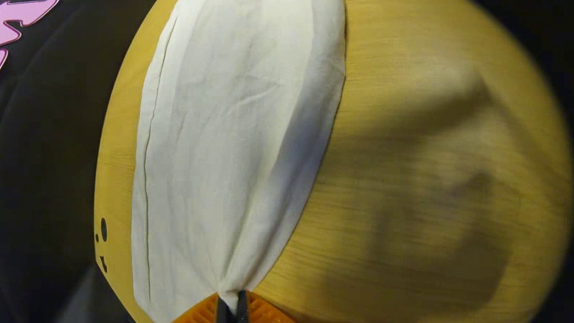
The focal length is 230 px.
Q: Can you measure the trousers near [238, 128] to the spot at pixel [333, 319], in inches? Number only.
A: 5.4
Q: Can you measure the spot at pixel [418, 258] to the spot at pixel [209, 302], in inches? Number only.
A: 4.5
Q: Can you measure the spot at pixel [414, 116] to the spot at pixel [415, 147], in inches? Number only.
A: 0.6
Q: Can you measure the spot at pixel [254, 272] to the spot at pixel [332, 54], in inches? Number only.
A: 5.6
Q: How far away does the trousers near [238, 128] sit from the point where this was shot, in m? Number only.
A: 0.140
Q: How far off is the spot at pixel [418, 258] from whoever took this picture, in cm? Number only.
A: 7.6
